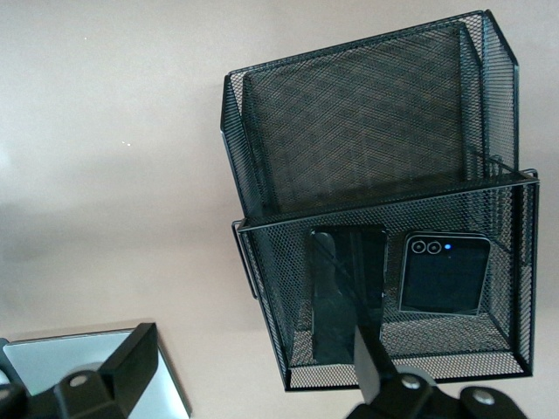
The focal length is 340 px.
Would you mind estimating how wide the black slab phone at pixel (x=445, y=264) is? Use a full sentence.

The width across the black slab phone at pixel (x=445, y=264) works out to 0.072m.

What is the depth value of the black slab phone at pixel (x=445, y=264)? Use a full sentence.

The camera's distance to the black slab phone at pixel (x=445, y=264) comes out to 0.301m.

